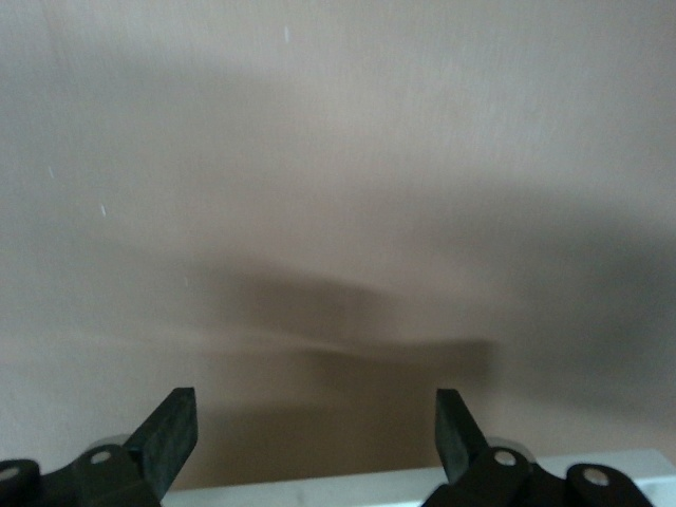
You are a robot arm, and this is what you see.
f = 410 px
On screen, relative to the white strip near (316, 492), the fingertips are higher.
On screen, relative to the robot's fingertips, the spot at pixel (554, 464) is lower.
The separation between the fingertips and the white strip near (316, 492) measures 3.3 cm.
